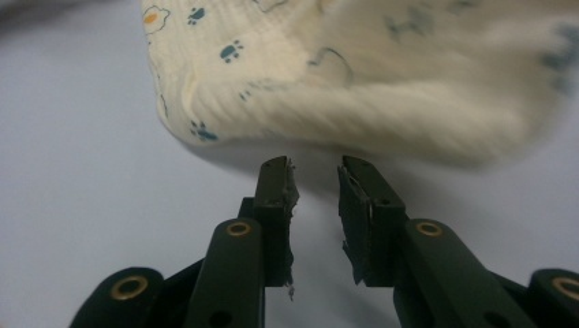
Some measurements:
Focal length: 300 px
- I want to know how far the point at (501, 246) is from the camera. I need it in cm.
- 10.9cm.
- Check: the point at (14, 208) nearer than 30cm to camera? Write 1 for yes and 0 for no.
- 1
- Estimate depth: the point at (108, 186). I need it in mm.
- 158mm.
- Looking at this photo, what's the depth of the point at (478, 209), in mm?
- 117mm.
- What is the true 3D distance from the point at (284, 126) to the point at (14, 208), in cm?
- 16.6cm.
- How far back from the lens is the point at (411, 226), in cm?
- 6.9cm.
